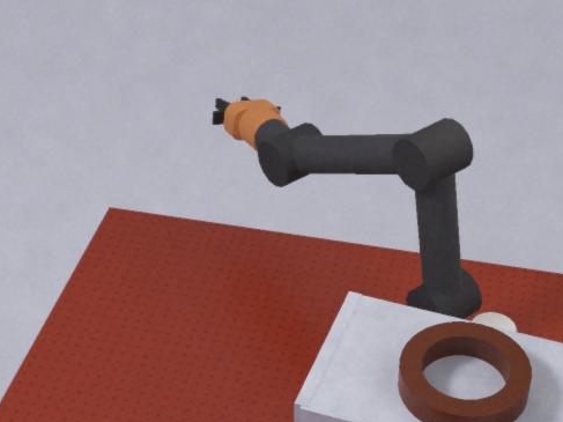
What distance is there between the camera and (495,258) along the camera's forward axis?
9.278ft

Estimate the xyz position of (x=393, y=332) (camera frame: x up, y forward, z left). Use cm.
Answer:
(-11.1, 111.3, -10.2)

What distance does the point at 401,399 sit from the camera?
3.436 feet

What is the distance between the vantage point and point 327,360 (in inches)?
42.73

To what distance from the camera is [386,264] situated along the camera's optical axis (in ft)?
6.094

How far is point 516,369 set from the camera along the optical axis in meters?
1.042

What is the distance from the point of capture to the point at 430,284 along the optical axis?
5.299 ft

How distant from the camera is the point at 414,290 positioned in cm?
163.0

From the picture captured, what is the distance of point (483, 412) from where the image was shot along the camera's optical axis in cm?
100.3

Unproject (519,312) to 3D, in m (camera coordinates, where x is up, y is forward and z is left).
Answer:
(-0.148, 1.771, -0.347)

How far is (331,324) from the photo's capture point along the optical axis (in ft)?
5.757
